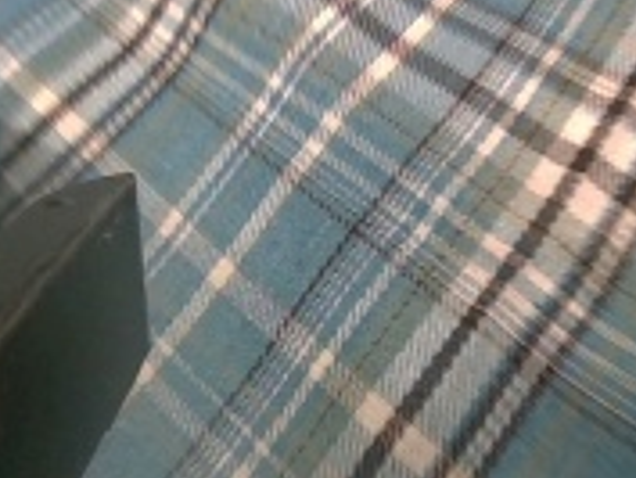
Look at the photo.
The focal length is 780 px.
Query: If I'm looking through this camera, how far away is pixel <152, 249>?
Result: 15.9 cm
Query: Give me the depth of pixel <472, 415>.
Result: 13.3 cm
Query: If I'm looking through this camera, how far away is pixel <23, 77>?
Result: 17.6 cm
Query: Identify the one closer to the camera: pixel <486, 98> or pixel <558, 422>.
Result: pixel <558, 422>
